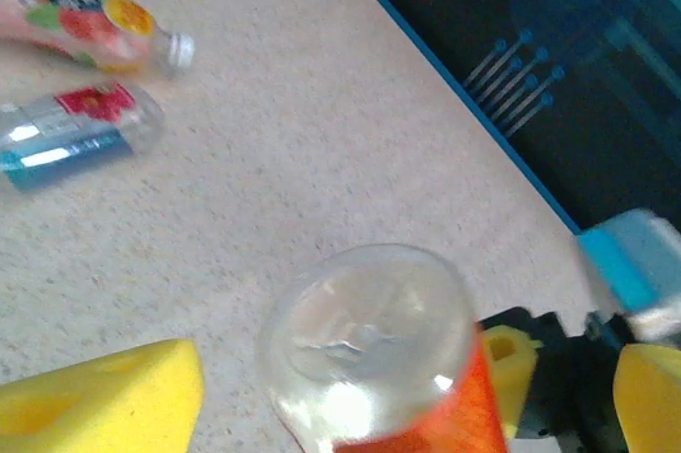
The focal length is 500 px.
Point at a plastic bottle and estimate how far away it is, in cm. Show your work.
Position in the image: (50, 138)
Edge pixels: (64, 94), (81, 169)
Apparent span = sqrt((81 - 64)^2 + (169 - 94)^2) = 77 px
Physical span: about 5.9 cm
Depth = focal length * physical span / apparent span = 500 * 5.9 / 77 = 38.3 cm
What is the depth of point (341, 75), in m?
0.659
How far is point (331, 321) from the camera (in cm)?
12.7
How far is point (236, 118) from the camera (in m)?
0.521
